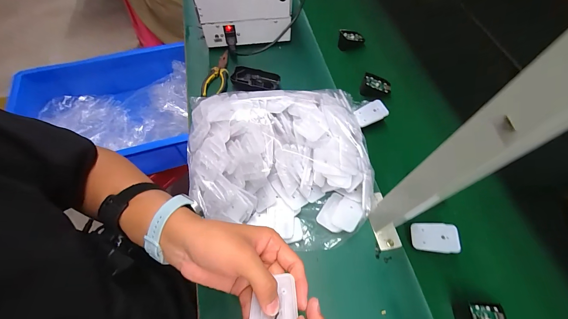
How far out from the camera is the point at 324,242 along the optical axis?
1.423 ft

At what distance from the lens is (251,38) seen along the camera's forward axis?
2.124ft

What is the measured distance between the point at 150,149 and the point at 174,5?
962 mm

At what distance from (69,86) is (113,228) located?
32.14 inches

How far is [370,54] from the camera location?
194.1 centimetres

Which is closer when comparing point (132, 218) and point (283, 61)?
point (132, 218)

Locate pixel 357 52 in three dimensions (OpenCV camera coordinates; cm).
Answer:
(61.6, -90.1, 212.9)

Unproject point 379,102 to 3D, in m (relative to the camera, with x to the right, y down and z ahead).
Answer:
(0.203, -0.122, 0.540)

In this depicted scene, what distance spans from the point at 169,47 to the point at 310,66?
1.584 ft

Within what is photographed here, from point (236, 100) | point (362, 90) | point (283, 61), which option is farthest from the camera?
point (283, 61)

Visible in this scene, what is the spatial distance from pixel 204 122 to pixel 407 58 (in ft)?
6.068

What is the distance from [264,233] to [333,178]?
204mm

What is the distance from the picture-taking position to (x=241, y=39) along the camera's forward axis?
0.649 metres

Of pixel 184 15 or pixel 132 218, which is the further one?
pixel 184 15

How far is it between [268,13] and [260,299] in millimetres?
598

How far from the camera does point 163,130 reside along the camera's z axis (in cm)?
75.7

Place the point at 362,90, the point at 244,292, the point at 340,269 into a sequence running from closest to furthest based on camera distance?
the point at 244,292
the point at 340,269
the point at 362,90

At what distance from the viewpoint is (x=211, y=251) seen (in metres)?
0.236

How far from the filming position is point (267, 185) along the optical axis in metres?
0.452

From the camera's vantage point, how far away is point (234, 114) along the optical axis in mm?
469

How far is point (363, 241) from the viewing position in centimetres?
43.6

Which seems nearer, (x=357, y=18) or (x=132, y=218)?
(x=132, y=218)

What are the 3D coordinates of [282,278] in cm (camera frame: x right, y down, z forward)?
(-0.2, 12.0, 25.6)
